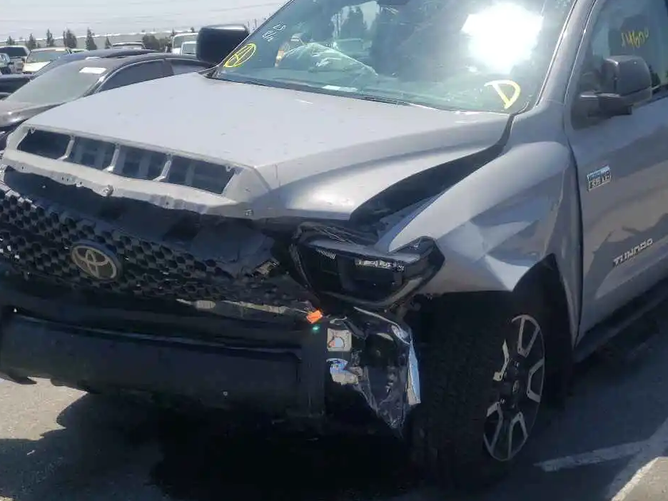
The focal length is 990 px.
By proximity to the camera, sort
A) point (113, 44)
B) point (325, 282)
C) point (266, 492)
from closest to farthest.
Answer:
point (325, 282) < point (266, 492) < point (113, 44)

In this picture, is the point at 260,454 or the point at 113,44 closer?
the point at 260,454

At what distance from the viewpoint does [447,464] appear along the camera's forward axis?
350 cm

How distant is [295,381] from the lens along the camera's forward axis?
320 centimetres

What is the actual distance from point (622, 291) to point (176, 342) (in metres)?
2.09

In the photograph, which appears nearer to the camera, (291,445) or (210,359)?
(210,359)

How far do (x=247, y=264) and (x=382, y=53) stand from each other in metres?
1.61

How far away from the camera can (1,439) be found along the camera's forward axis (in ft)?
14.7

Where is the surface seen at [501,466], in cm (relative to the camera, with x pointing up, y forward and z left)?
(-81, 375, -63)

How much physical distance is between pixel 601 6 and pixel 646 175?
79 cm

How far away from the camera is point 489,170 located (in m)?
3.56

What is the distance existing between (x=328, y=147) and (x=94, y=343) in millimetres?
1048

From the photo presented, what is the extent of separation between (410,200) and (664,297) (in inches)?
78.8

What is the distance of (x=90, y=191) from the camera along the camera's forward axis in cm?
352

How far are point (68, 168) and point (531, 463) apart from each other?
2.13m

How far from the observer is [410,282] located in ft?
10.2

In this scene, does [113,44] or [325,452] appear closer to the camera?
[325,452]

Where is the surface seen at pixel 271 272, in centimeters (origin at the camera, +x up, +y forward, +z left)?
(-7, 324, 20)

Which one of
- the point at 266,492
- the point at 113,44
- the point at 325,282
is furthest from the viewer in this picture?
the point at 113,44

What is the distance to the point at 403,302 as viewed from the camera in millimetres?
3232

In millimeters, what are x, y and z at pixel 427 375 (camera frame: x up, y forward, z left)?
(-430, 3436, -324)

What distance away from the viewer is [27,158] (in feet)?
12.3

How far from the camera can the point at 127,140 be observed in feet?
11.5
